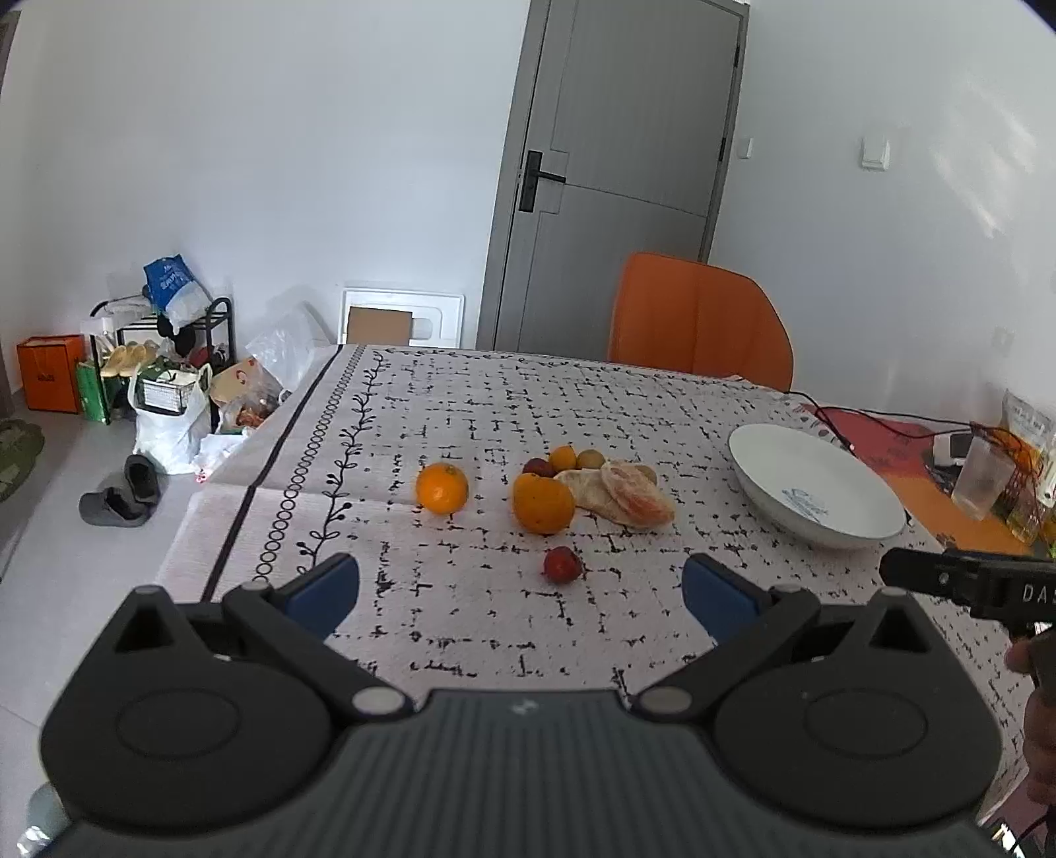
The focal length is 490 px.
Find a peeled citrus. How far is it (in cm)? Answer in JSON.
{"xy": [441, 490], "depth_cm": 33.7}
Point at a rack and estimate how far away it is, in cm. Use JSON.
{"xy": [222, 311], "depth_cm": 161.7}
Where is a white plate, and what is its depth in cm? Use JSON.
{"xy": [800, 480], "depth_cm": 46.8}
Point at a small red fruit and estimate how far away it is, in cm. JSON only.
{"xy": [562, 567], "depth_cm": 29.9}
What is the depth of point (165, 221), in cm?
142.1
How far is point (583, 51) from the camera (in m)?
1.385
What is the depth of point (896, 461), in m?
0.609
